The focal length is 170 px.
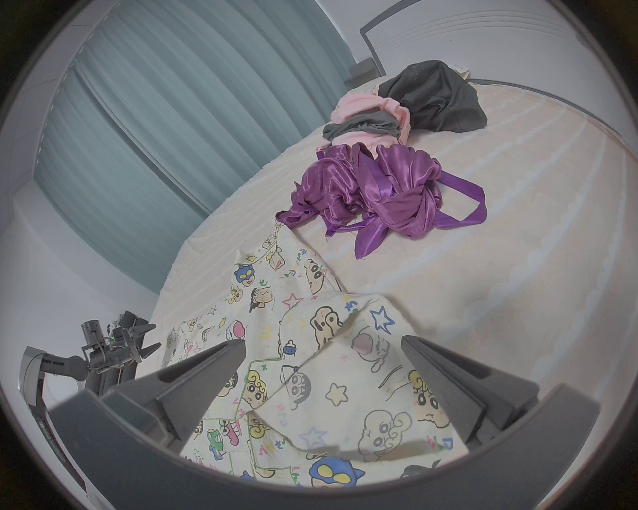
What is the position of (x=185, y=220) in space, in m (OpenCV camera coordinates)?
(-1.217, -0.317, 1.323)

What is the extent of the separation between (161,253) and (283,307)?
2.03m

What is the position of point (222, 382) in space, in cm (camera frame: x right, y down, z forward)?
(-4.7, 6.3, 6.5)

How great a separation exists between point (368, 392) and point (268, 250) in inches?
11.19

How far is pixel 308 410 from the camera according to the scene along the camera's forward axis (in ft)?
0.43

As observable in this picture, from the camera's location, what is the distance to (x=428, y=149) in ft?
0.88

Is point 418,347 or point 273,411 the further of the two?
point 273,411

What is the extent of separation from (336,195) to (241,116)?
1298mm

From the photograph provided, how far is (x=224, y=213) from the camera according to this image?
852mm

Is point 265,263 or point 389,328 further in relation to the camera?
point 265,263

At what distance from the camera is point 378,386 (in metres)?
0.12

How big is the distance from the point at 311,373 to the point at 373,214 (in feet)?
0.71

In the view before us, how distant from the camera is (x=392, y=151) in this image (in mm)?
190

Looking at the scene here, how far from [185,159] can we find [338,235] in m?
1.49

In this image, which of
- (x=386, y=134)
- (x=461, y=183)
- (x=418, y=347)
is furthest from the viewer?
(x=386, y=134)

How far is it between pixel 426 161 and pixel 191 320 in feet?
1.88

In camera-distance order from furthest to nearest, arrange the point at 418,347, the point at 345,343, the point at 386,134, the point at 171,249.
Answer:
the point at 171,249 → the point at 386,134 → the point at 345,343 → the point at 418,347

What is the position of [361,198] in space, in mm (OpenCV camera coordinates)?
(59, -79, 229)

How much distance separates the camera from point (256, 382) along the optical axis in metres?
0.18

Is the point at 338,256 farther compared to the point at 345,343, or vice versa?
the point at 338,256

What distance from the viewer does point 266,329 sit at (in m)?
0.22

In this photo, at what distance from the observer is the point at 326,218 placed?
27.5 cm

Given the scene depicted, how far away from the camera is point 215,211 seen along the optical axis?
108.3 cm
